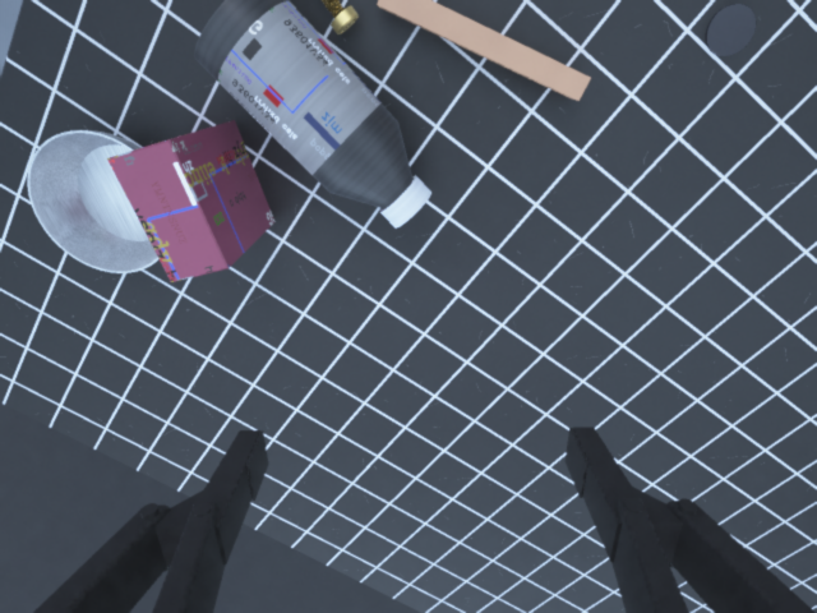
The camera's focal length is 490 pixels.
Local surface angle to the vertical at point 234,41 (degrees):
89°
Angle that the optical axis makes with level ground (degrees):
63°
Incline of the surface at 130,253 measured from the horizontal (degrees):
63°
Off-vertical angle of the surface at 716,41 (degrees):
89°
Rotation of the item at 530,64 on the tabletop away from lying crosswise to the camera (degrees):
23°
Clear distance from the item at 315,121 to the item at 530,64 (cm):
3.2 centimetres
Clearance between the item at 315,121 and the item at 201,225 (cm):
2.0 centimetres
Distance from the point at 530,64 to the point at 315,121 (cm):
11.9 centimetres
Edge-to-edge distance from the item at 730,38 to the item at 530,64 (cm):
6.7 centimetres
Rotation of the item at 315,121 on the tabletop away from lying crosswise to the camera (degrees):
46°
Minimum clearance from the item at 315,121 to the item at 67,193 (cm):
6.5 centimetres
